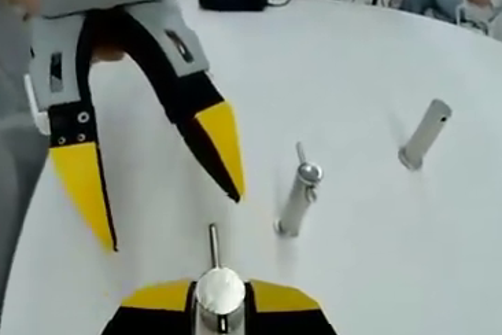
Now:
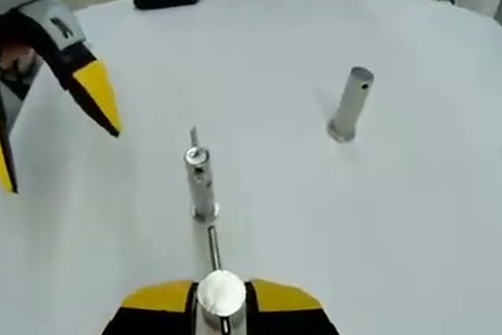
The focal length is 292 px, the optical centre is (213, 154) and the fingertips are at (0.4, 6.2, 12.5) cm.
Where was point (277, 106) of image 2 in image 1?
[354, 127]
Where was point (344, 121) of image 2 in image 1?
[416, 149]
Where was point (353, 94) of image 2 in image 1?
[430, 125]
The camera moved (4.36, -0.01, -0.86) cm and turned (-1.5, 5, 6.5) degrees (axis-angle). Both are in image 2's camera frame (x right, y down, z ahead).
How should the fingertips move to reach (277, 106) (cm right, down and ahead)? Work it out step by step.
Match in image 1: (354, 127)
Lens distortion: too large to triangulate
Estimated depth ≈ 26.1 cm
Right of the camera ≈ 5.9 cm
Down from the camera ≈ -4.4 cm
From the fingertips = (right, down, depth) - fingertips = (5.9, -4.4, 26.1) - (0.4, 6.2, 12.5) = (5.5, -10.6, 13.6) cm
If I closed now, would that point be between the fingertips? no
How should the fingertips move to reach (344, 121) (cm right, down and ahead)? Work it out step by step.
Match in image 1: (416, 149)
Lens distortion: too large to triangulate
Estimated depth ≈ 22.0 cm
Right of the camera ≈ 10.7 cm
Down from the camera ≈ -2.7 cm
From the fingertips = (right, down, depth) - fingertips = (10.7, -2.7, 22.0) - (0.4, 6.2, 12.5) = (10.3, -8.9, 9.5) cm
If I closed now, would that point be between the fingertips? no
